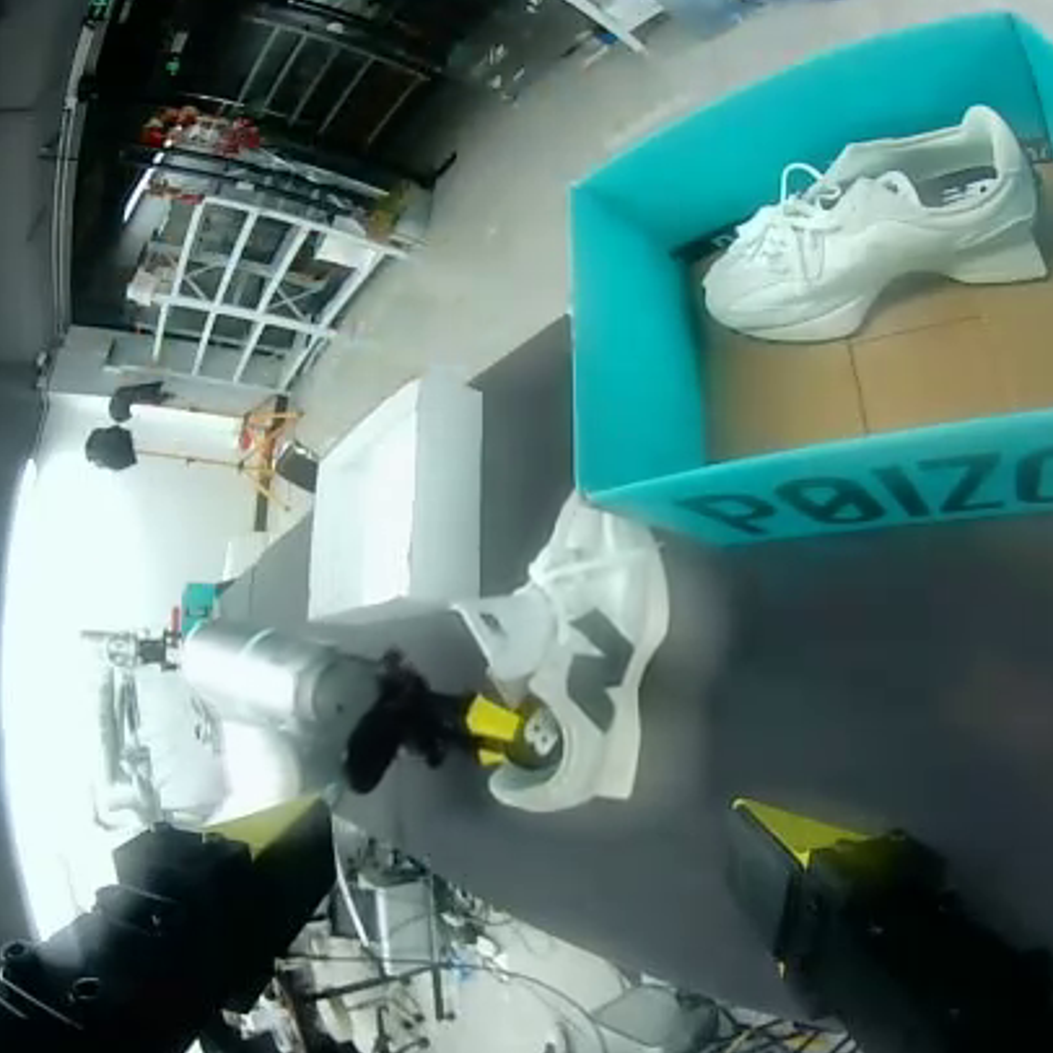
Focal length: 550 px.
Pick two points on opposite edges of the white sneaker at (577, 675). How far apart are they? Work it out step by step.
True span ≈ 22.9 cm
Endpoints: (551, 537), (600, 795)
Span in pixels = √((600 − 551)² + (795 − 537)²) = 263 px
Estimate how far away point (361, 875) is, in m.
2.077
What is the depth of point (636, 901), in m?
0.457
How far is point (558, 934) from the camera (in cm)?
53.0
